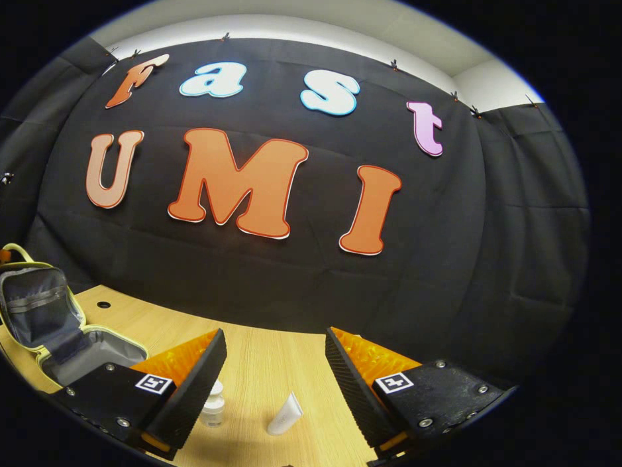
Question: How far into the scene is pixel 150,279, counting from the camera (centimetres)?
Answer: 53.8 centimetres

Question: Determine whether pixel 228,212 is located at a distance greater than 120 centimetres from the camera.
Answer: nope

Question: How far away does pixel 336,158 sit from the point where this was shot (centimetres)?
Answer: 58.5 centimetres

Question: Can you tell if pixel 203,152 is closer to the camera than pixel 124,339?
Answer: nope

Question: What's the distance to pixel 420,282 from the camera position (centimetres)?
Answer: 71.0 centimetres

Question: Give the depth of pixel 381,277 relative to the camera. Report lengths in centimetres.
Answer: 67.8 centimetres

